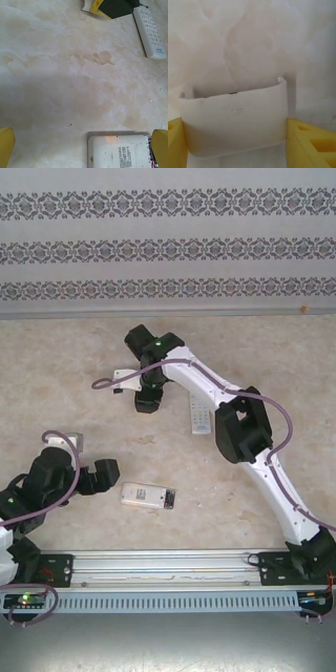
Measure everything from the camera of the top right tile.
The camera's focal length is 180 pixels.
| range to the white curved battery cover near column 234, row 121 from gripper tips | 1.1 centimeters |
